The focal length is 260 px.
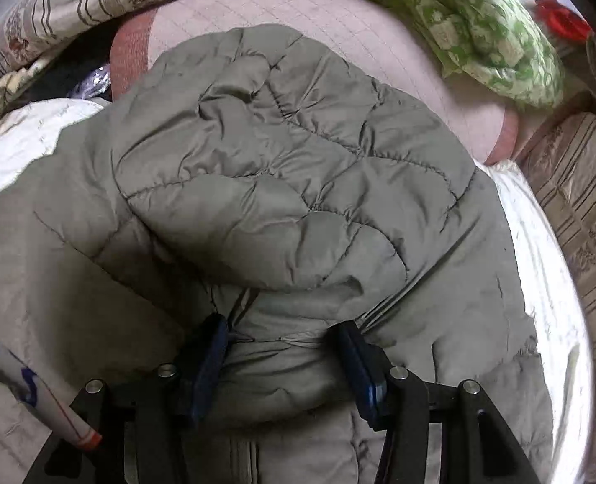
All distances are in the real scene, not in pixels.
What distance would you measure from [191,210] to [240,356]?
0.206ft

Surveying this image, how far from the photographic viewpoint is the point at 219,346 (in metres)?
0.087

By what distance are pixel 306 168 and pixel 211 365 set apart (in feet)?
0.307

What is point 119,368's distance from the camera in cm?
7.1

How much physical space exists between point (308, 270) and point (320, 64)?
0.464ft

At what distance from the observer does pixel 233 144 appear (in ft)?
0.363

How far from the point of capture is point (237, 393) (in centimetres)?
9.0

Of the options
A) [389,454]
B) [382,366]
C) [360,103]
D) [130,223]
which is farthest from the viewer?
[360,103]

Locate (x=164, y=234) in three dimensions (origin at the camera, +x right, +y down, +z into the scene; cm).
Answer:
(-5.4, -0.3, 9.5)

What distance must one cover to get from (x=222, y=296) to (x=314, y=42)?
7.12 inches

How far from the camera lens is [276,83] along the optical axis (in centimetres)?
13.1

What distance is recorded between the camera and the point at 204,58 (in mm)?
117

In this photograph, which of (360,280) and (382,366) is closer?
(382,366)

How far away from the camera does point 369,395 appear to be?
2.53 inches

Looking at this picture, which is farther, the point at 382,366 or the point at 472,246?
the point at 472,246

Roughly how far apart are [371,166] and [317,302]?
0.238 ft

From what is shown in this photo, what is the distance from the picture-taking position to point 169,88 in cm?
10.6

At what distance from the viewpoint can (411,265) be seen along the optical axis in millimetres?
105

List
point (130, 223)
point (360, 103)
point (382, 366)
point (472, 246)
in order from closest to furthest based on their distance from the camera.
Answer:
point (382, 366), point (130, 223), point (472, 246), point (360, 103)

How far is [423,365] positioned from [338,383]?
1.64 inches

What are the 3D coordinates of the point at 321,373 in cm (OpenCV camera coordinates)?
(1.1, 5.5, 9.8)

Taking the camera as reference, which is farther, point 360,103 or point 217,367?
point 360,103

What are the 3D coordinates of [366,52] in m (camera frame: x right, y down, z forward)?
(0.101, -0.270, 0.285)
